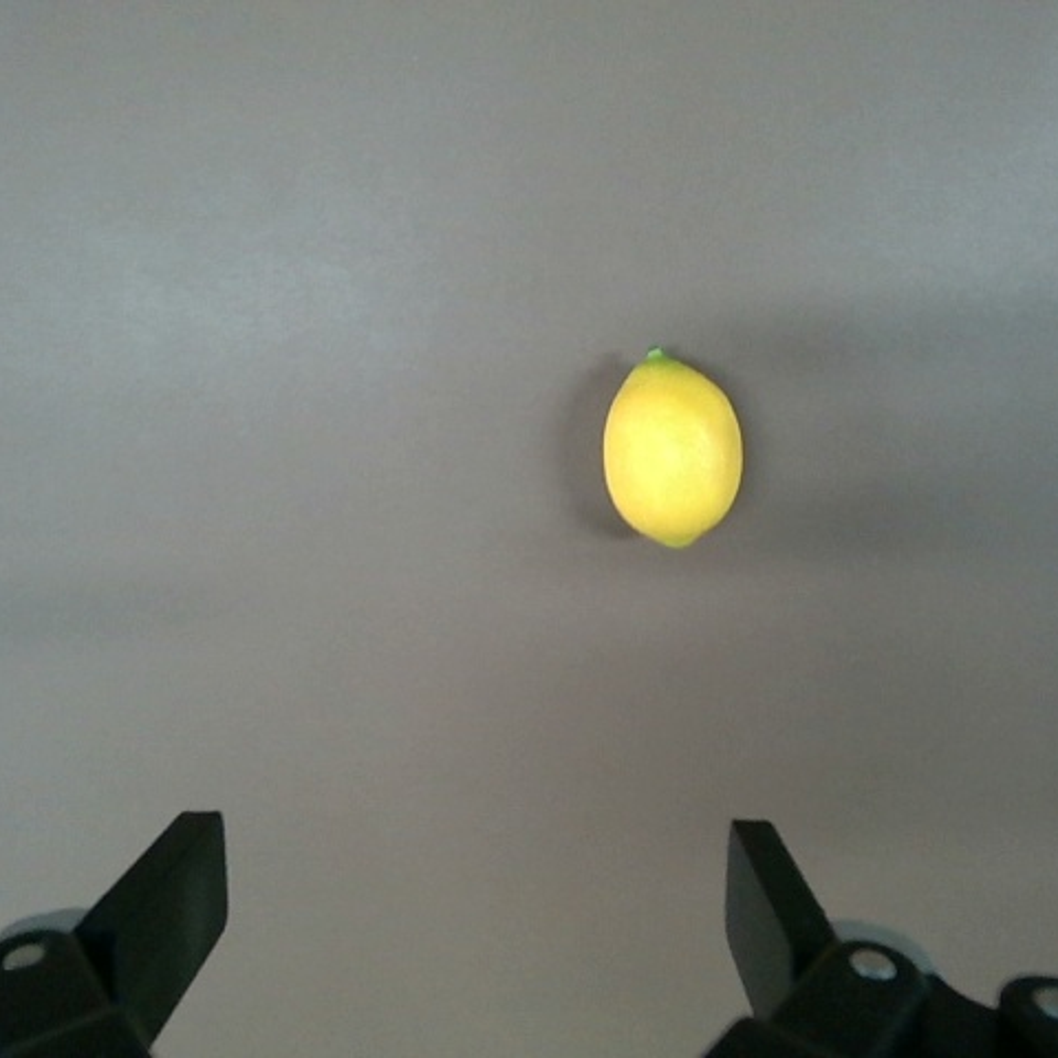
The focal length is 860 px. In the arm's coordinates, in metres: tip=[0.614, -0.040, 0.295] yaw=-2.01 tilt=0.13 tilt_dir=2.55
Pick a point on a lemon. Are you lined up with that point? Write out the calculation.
Lemon: pixel (673, 428)
Spot straight below the gripper: (522, 537)
Offset right in the image ≈ 0.070 m
Offset up in the image ≈ 0.062 m
Image right, in the arm's axes = (cos(yaw), sin(yaw)) = (cos(-2.01), sin(-2.01)) = (-0.425, -0.905)
Image up, in the arm's axes = (-sin(yaw), cos(yaw)) = (0.905, -0.425)
Move = offset right × image right + offset up × image up = 0.070 × (-0.425, -0.905) + 0.062 × (0.905, -0.425) = (0.026, -0.090) m
Goal = tip + move = (0.614, -0.040) + (0.026, -0.090) = (0.640, -0.130) m
Length of the move = √(0.026² + (-0.090)²) = 0.094 m
Lined up (within 0.02 m)? 0.094 ≥ 0.02, so no
